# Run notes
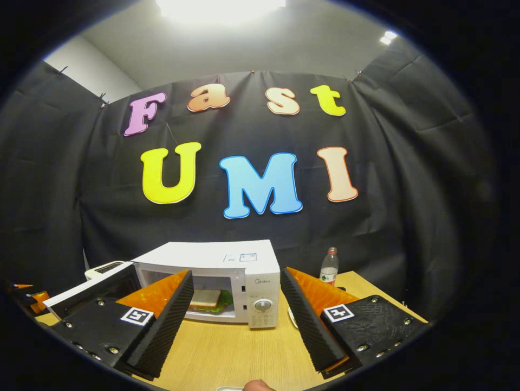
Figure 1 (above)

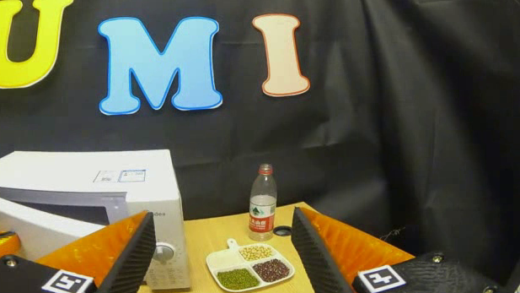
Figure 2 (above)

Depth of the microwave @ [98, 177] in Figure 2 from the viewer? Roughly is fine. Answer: 41 cm.
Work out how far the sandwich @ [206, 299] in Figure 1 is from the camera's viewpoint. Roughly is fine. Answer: Somewhere near 42 cm.
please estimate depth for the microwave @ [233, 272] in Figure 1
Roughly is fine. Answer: It's roughly 36 cm from the lens.
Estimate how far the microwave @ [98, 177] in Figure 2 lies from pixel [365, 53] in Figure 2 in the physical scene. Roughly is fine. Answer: It comes to 90 cm.
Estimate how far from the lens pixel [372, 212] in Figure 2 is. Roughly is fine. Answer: Approximately 91 cm.
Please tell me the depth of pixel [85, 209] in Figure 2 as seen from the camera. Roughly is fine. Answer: 33 cm.
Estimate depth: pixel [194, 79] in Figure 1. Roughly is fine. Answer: 81 cm from the camera.
